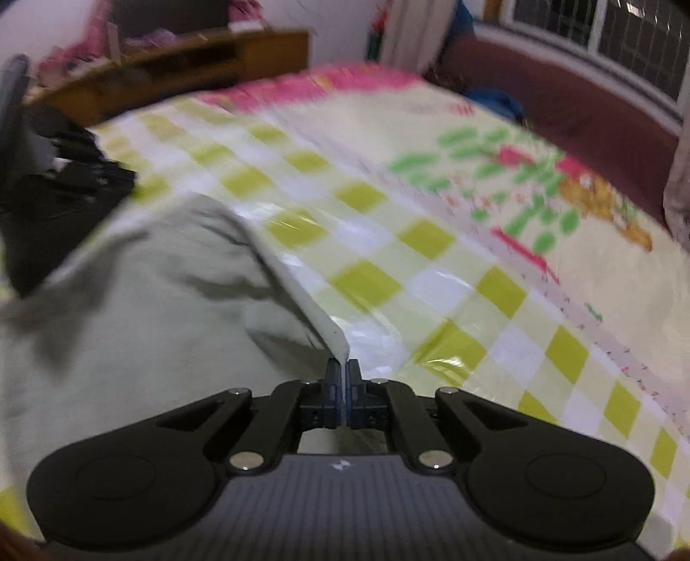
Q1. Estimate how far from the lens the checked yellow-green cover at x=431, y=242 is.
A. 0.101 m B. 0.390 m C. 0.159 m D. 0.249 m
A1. B.

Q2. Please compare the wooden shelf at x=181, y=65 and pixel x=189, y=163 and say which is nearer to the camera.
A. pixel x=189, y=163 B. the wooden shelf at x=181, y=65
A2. A.

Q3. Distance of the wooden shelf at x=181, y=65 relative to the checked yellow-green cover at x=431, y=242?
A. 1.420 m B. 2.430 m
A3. A.

